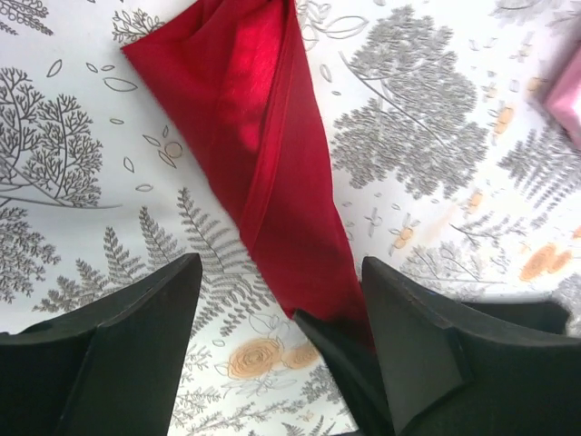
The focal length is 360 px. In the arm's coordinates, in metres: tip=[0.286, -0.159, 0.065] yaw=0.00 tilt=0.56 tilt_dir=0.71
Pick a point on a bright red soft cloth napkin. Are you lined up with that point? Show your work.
Bright red soft cloth napkin: pixel (224, 68)
Spot straight below the gripper: (251, 226)
Offset right in the picture: about -0.007 m
Offset up in the picture: about 0.072 m
Picture right, in the arm's axes = (cos(yaw), sin(yaw)) = (cos(0.00), sin(0.00)) = (1.000, 0.000)
Picture up, in the arm's axes = (-sin(yaw), cos(yaw)) = (0.000, 1.000)
Move = offset right * picture right + offset up * picture up = -0.007 * (1.000, 0.000) + 0.072 * (0.000, 1.000) = (-0.007, 0.072) m
Target = tip + move = (0.286, -0.159) + (-0.007, 0.072) = (0.279, -0.087) m
Distance to move = sqrt((-0.007)^2 + 0.072^2) = 0.072 m
Lined up (within 0.02 m)? 0.072 >= 0.02, so no
